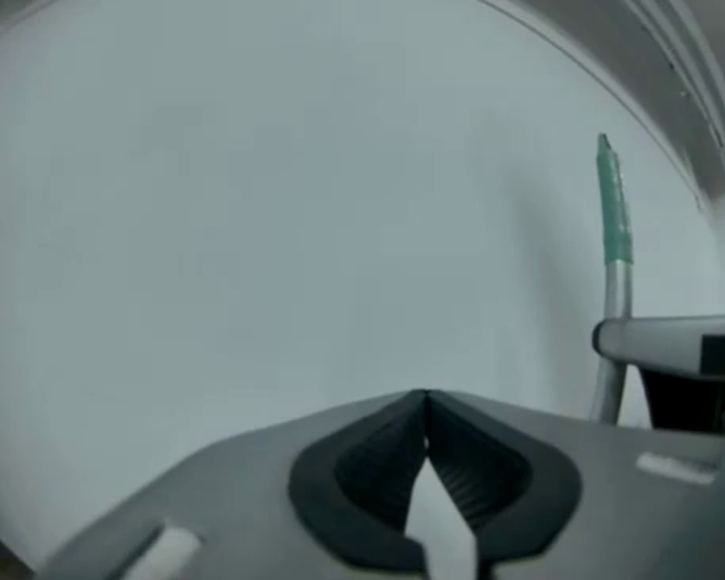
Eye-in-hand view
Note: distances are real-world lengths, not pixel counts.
The spot at pixel <468, 125> and the spot at pixel <494, 286> are 302 mm apart.
Checking the spot at pixel <468, 125> against the spot at pixel <303, 217>, the farther from the camera turns out to be the spot at pixel <468, 125>.
The spot at pixel <330, 145> has a depth from the camera of 315 mm.
Looking through the camera, the spot at pixel <222, 387> is about 285 mm away.
In this image, the depth of the spot at pixel <324, 68> is roughly 320 mm.
The spot at pixel <494, 286> is at a depth of 339 mm.
The camera is separated from the spot at pixel <238, 130> by 297 mm.
